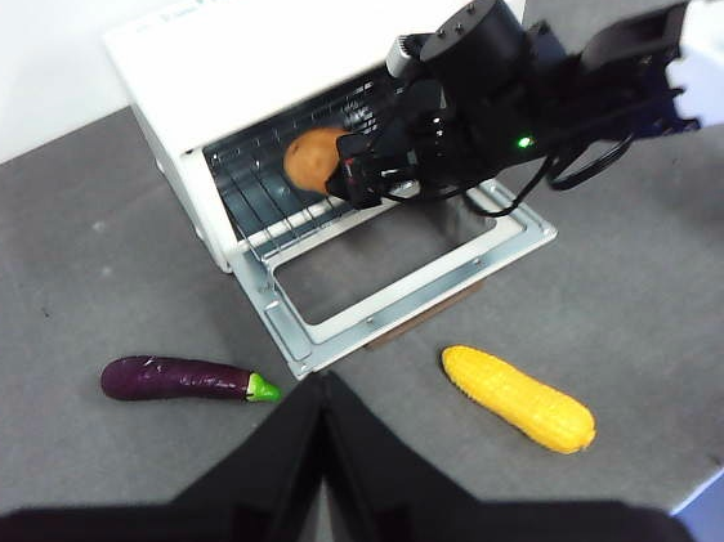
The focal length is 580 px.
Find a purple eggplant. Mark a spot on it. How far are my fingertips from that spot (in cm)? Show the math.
Where the fingertips would meet: at (326, 413), depth ≈ 12.3 cm
Purple eggplant: at (178, 377), depth ≈ 54.0 cm
Ahead = object depth - fingertip depth = 54.0 - 12.3 = 41.7 cm
Right of the fingertips ≈ -13.3 cm
Down from the fingertips ≈ 6.8 cm
Total distance = √(ahead² + right² + down²) = √(41.7² + (-13.3)² + 6.8²) = 44.3 cm
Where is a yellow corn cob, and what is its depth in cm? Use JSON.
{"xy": [518, 399], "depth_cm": 48.7}
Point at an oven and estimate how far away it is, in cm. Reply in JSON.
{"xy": [286, 16], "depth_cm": 55.2}
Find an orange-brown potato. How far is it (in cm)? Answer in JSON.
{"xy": [314, 160], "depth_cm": 53.3}
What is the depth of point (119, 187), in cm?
74.6
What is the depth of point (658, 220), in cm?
61.5
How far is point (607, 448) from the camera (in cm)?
49.2
